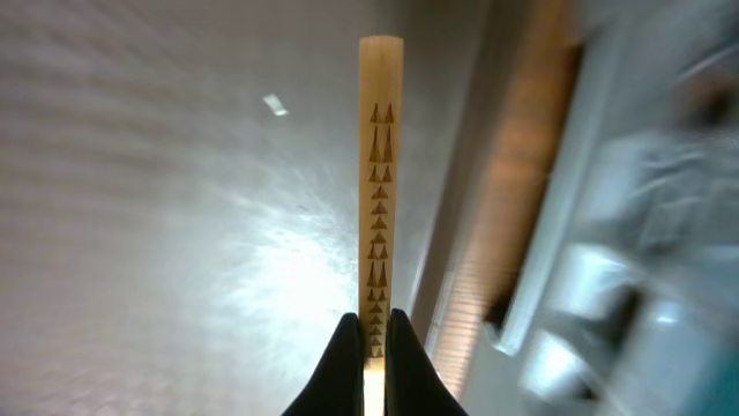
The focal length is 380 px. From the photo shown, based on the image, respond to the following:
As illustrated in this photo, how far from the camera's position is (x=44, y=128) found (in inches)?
7.61

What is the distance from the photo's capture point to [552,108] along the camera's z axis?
0.18 m

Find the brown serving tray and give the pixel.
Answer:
[173,173]

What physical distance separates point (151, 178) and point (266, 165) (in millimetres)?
63

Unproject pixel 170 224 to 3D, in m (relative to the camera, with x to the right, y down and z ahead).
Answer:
(-0.108, 0.010, 0.207)

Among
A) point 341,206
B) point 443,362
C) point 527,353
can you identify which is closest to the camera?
point 527,353

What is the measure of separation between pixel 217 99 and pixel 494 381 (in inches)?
7.83

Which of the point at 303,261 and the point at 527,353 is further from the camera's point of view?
the point at 303,261

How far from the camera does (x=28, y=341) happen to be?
234 millimetres

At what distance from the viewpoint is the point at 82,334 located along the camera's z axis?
23.1 centimetres

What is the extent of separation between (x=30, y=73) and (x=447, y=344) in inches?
10.36

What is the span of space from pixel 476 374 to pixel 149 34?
244mm

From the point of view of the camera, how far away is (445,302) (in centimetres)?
21.2

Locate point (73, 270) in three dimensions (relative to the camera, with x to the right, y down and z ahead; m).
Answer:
(-0.172, 0.038, 0.218)

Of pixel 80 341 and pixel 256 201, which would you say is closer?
pixel 256 201

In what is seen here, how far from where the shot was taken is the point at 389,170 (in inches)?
3.10

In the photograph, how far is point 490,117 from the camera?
0.596ft

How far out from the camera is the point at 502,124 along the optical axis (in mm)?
182
